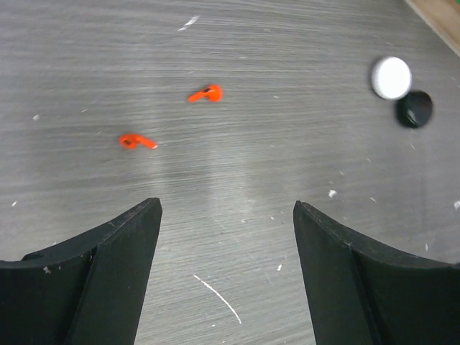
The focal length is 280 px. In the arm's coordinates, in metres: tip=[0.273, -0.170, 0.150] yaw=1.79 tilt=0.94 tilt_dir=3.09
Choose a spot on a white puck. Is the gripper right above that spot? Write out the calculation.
White puck: at (392, 75)
Where the gripper would land: (179, 192)
Gap right in the picture ≈ 0.246 m
Gap up in the picture ≈ 0.139 m
Picture right, in the arm's axes = (cos(yaw), sin(yaw)) = (cos(1.79), sin(1.79)) = (-0.217, 0.976)
Picture up, in the arm's axes = (-sin(yaw), cos(yaw)) = (-0.976, -0.217)
Move = gap right × picture right + gap up × picture up = 0.246 × (-0.217, 0.976) + 0.139 × (-0.976, -0.217) = (-0.189, 0.210) m
Goal = tip + move = (0.273, -0.170) + (-0.189, 0.210) = (0.084, 0.040) m
Distance to move = √((-0.189)² + 0.210²) = 0.283 m
Lined up (within 0.02 m)? 0.283 ≥ 0.02, so no
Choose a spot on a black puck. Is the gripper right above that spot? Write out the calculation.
Black puck: at (414, 108)
Where the gripper would land: (179, 192)
Gap right in the picture ≈ 0.282 m
Gap up in the picture ≈ 0.103 m
Picture right, in the arm's axes = (cos(yaw), sin(yaw)) = (cos(1.79), sin(1.79)) = (-0.217, 0.976)
Picture up, in the arm's axes = (-sin(yaw), cos(yaw)) = (-0.976, -0.217)
Move = gap right × picture right + gap up × picture up = 0.282 × (-0.217, 0.976) + 0.103 × (-0.976, -0.217) = (-0.162, 0.253) m
Goal = tip + move = (0.273, -0.170) + (-0.162, 0.253) = (0.111, 0.083) m
Distance to move = √((-0.162)² + 0.253²) = 0.300 m
Lined up (within 0.02 m)? 0.300 ≥ 0.02, so no
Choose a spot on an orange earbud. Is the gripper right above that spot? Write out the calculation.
Orange earbud: at (213, 93)
Where the gripper would land: (179, 192)
Gap right in the picture ≈ 0.027 m
Gap up in the picture ≈ 0.094 m
Picture right, in the arm's axes = (cos(yaw), sin(yaw)) = (cos(1.79), sin(1.79)) = (-0.217, 0.976)
Picture up, in the arm's axes = (-sin(yaw), cos(yaw)) = (-0.976, -0.217)
Move = gap right × picture right + gap up × picture up = 0.027 × (-0.217, 0.976) + 0.094 × (-0.976, -0.217) = (-0.098, 0.006) m
Goal = tip + move = (0.273, -0.170) + (-0.098, 0.006) = (0.175, -0.164) m
Distance to move = √((-0.098)² + 0.006²) = 0.098 m
Lined up (within 0.02 m)? 0.098 ≥ 0.02, so no
